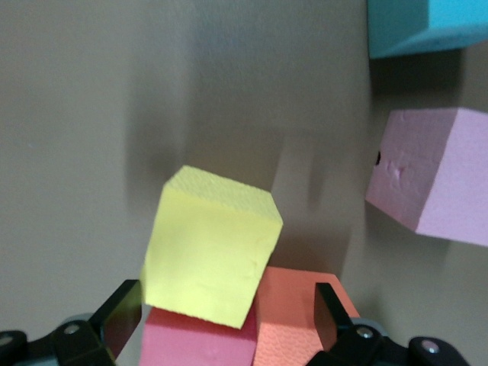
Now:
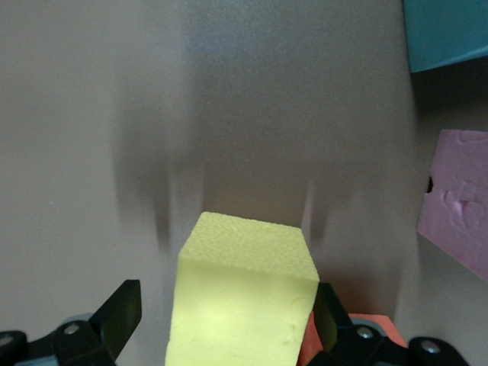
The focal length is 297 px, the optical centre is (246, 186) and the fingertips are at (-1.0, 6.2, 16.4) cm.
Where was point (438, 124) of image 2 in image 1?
[388, 106]
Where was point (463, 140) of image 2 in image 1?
[406, 118]
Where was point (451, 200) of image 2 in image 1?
[392, 169]
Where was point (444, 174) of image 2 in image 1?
[390, 147]
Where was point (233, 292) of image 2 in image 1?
[207, 226]
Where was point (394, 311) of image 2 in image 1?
[341, 271]
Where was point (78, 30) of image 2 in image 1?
out of view
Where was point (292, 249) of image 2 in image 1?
[262, 203]
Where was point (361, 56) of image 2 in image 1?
[328, 39]
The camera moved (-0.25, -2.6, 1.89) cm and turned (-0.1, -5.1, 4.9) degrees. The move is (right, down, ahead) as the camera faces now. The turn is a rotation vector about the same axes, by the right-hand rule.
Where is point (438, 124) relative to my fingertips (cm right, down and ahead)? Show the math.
Same point in image 1: (388, 106)
Lens distortion: small
Corrected for the turn = (388, 106) rotated by (0.1, 5.1, -4.9) degrees = (414, 88)
Disparity in y = 88 - 124 = -36 px
Pixels from centre = 88 - 186 = -98 px
Depth = (focal length · move down - pixels from centre · move ahead) / disparity = (297 · (-2.6) - (-98) · 1.89) / (-36) = (-772.2 - (-185.22)) / (-36) = -586.98 / (-36) = 16.3 cm
Right of the camera ≈ 10.7 cm
Down from the camera ≈ -3.4 cm
Offset = (right, down, depth) - fingertips = (10.7, -3.4, 16.3) - (-1.0, 6.2, 16.4) = (11.7, -9.6, -0.1) cm
Would closing now pinch that exact spot? no
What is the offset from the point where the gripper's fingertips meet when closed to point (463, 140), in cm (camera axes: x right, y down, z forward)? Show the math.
Same point in image 1: (406, 118)
Lens distortion: small
Corrected for the turn = (406, 118) rotated by (0.1, 5.1, -4.9) degrees = (435, 98)
Disparity in y = 98 - 140 = -42 px
Pixels from centre = 98 - 186 = -88 px
Depth = (focal length · move down - pixels from centre · move ahead) / disparity = (297 · (-2.6) - (-88) · 1.89) / (-42) = (-772.2 - (-166.32)) / (-42) = -605.88 / (-42) = 14.4 cm
Right of the camera ≈ 10.7 cm
Down from the camera ≈ -2.2 cm
Offset = (right, down, depth) - fingertips = (10.7, -2.2, 14.4) - (-1.0, 6.2, 16.4) = (11.7, -8.4, -2.0) cm
Would closing now pinch that exact spot? no
